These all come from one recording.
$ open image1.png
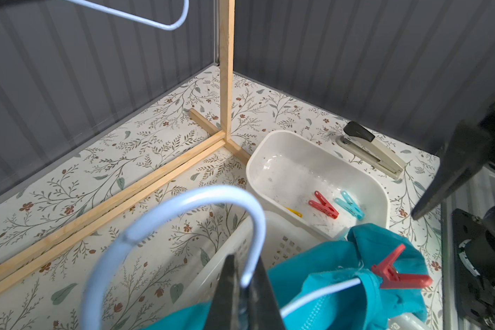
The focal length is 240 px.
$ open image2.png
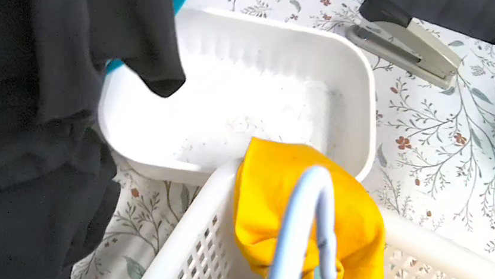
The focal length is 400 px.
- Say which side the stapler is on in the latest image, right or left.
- right
